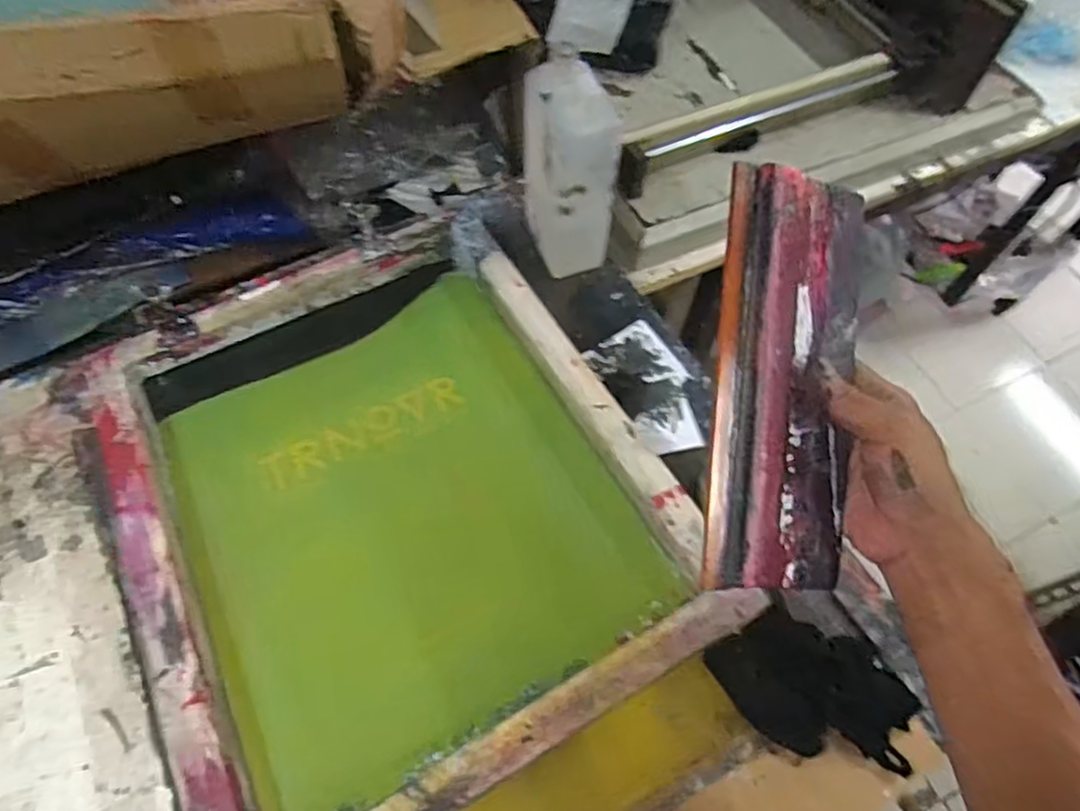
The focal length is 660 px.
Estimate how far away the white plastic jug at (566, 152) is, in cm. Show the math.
Opposite edges: (572, 54), (572, 275)
Physical size: about 22.2 cm
Size in pixels = 275 - 54 = 221 px
Distance from the camera = focal length * physical size / size in pixels = 660 * 22.2 / 221 = 66.3 cm
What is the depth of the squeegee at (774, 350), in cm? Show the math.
Opposite edges: (798, 169), (771, 589)
Physical size: about 24.4 cm
Size in pixels = sqrt((798 - 771)^2 + (589 - 169)^2) = 421 px
Distance from the camera = focal length * physical size / size in pixels = 660 * 24.4 / 421 = 38.3 cm
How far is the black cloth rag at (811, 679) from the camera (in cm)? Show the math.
Opposite edges: (712, 644), (908, 729)
Physical size: about 17.3 cm
Size in pixels = sqrt((908 - 712)^2 + (729 - 644)^2) = 214 px
Distance from the camera = focal length * physical size / size in pixels = 660 * 17.3 / 214 = 53.4 cm
